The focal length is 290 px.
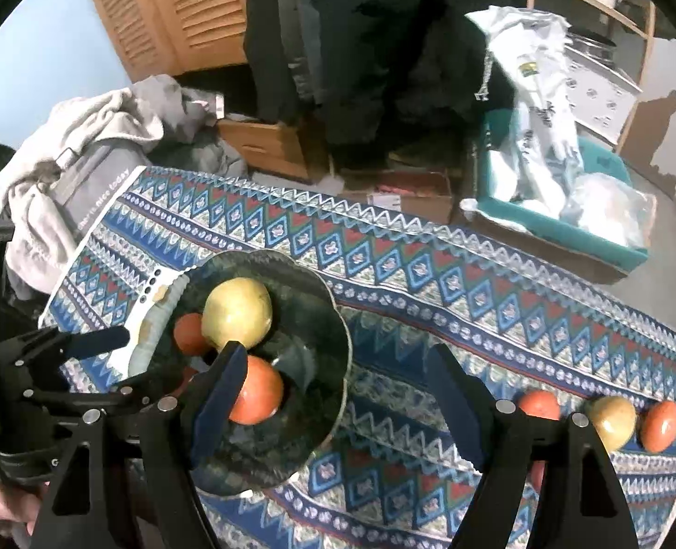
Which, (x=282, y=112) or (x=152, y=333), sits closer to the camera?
(x=152, y=333)

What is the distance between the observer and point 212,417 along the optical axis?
7.4 centimetres

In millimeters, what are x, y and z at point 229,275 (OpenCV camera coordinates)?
(-119, 1, 299)

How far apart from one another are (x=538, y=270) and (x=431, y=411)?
0.616 ft

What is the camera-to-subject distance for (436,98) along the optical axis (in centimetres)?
41.9

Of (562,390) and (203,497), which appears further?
(562,390)

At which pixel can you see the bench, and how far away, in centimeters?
(440, 270), 27.4 centimeters

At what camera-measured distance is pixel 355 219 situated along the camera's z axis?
0.326m

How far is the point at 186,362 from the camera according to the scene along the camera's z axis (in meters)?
0.288

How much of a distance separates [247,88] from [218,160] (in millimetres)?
262

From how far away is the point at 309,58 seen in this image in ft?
1.256

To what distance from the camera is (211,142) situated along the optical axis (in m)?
0.783

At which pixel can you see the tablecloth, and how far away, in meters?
[394, 270], 0.285 meters

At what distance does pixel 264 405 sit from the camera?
21.0cm

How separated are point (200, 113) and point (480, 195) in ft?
2.485

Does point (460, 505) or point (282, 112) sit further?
point (282, 112)

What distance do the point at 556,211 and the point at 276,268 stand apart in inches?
17.05

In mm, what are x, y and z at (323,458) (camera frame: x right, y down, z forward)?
(-12, 154, 205)

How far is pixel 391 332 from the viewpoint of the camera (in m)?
0.253
